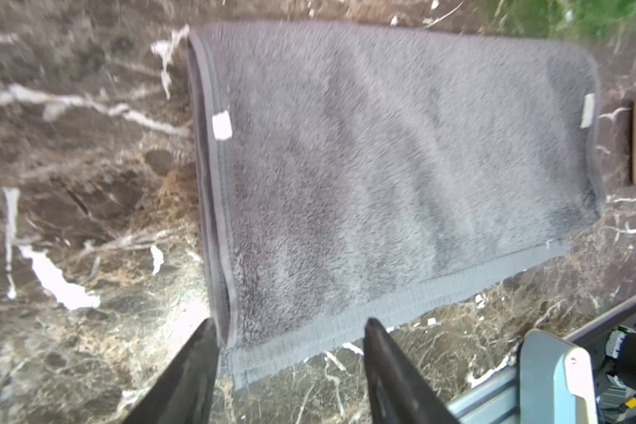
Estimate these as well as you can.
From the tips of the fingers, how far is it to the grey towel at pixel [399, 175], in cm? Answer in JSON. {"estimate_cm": 13.5}
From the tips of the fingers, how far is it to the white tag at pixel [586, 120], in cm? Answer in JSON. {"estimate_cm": 38.1}
